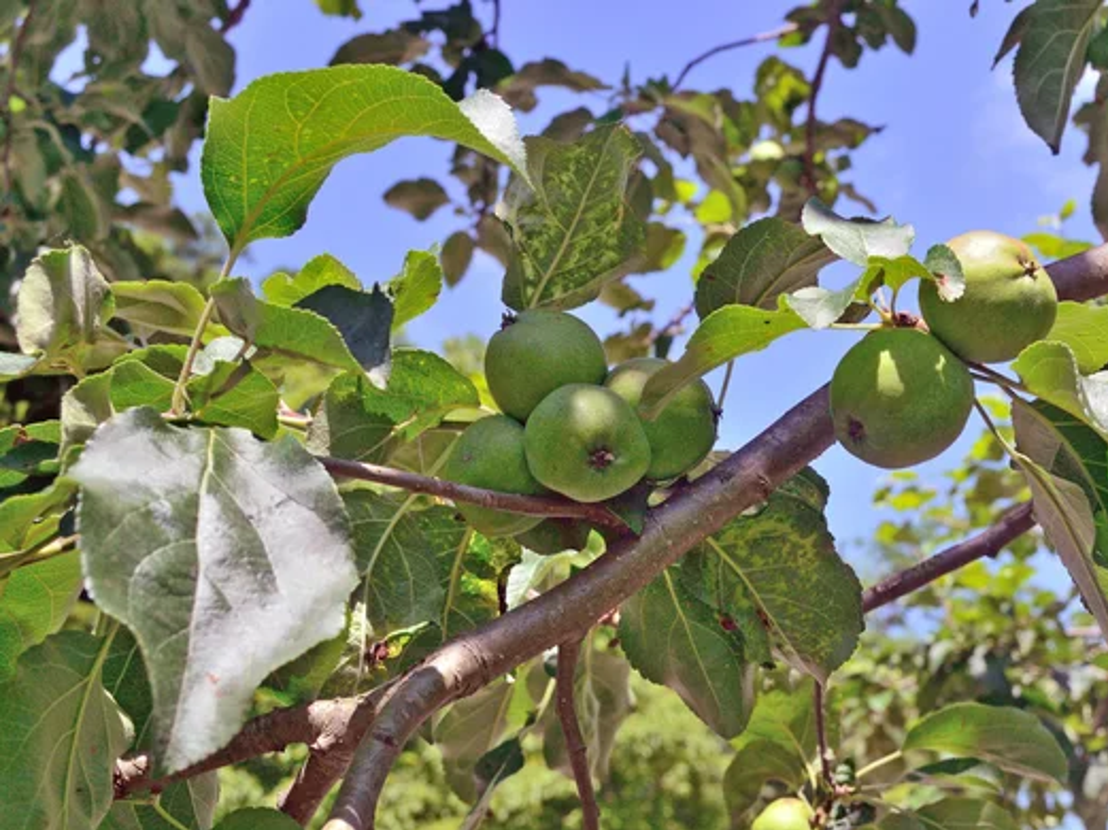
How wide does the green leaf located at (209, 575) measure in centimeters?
6.0 centimeters

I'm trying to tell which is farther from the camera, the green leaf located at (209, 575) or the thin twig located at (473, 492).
the thin twig

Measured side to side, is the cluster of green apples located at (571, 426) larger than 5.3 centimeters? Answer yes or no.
yes

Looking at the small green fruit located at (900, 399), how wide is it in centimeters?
3.9 centimeters

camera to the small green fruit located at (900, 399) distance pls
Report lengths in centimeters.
53.5 centimeters

